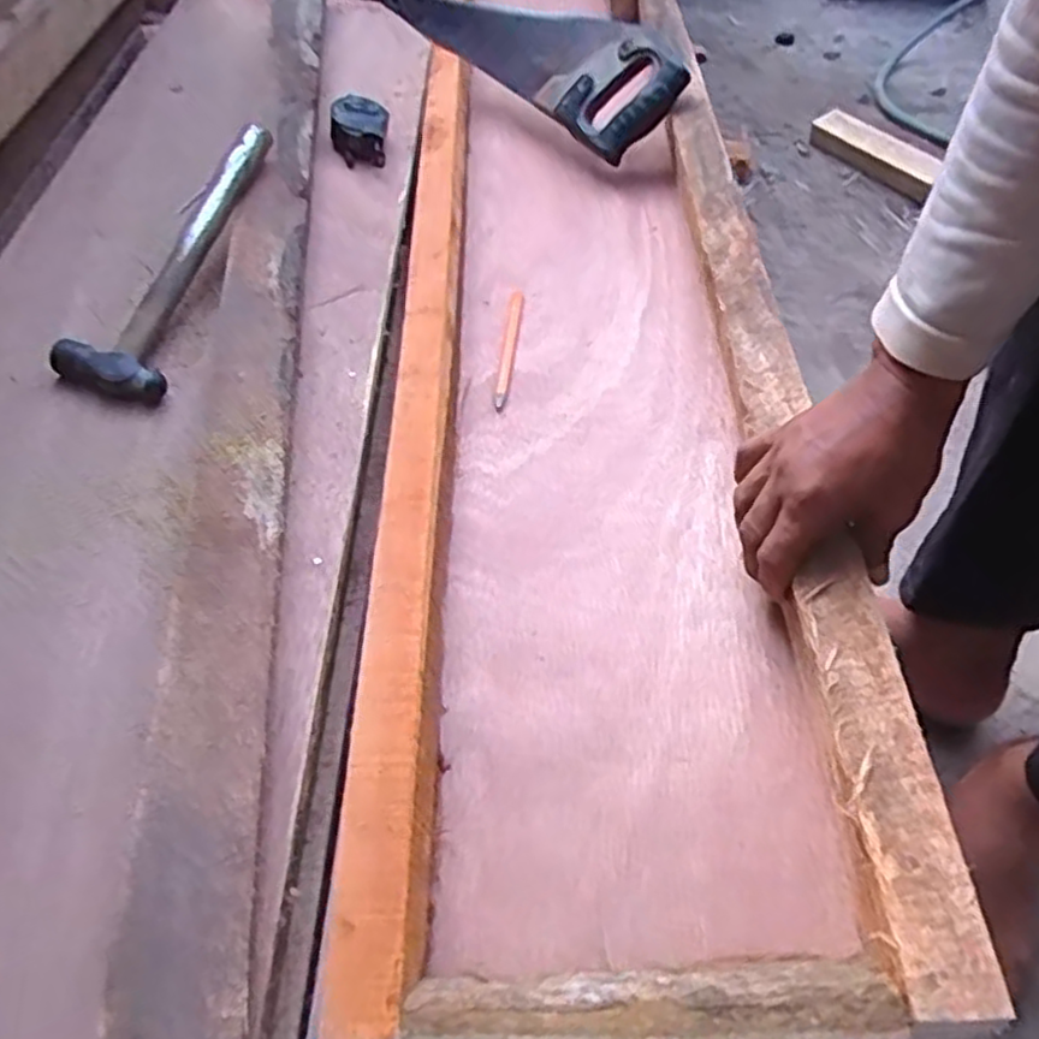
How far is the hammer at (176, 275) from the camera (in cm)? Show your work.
Edges: (272, 137), (60, 379)
True size across the line of sight: about 25.7 cm
Size in the image = sqrt((272 - 60)^2 + (379 - 137)^2) = 322 px
Focal length: about 820 px
Depth = focal length * true size / size in the image = 820 * 25.7 / 322 = 65.4 cm
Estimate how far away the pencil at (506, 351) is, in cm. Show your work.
Edges: (519, 291), (497, 412)
True size across the line of sight: about 11.0 cm
Size in the image = sqrt((519 - 497)^2 + (412 - 291)^2) = 123 px
Depth = focal length * true size / size in the image = 820 * 11.0 / 123 = 73.3 cm
